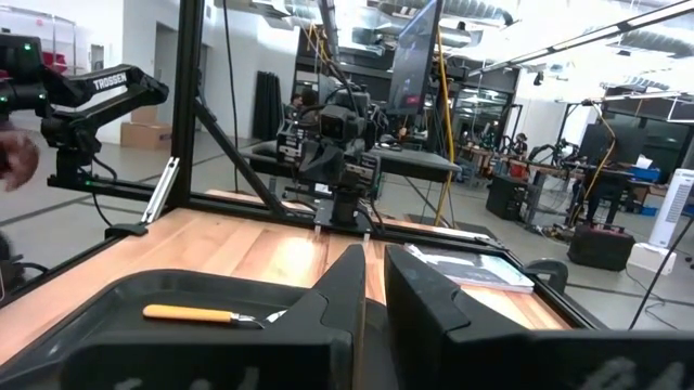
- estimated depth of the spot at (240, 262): 0.545m
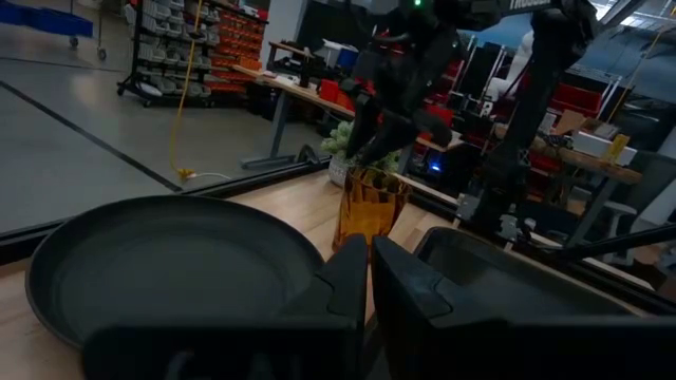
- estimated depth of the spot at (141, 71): 3.944m
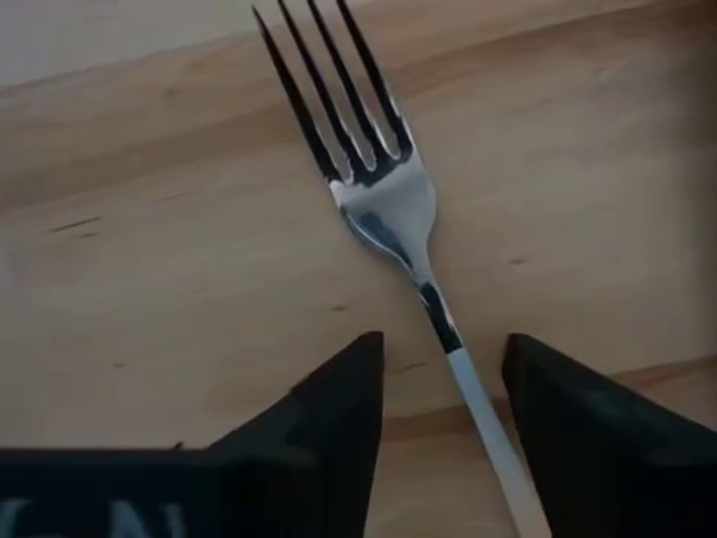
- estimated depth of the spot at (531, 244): 0.101m
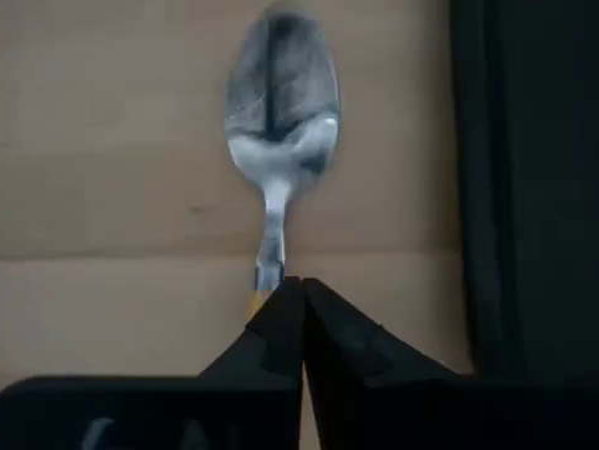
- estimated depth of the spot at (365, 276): 0.145m
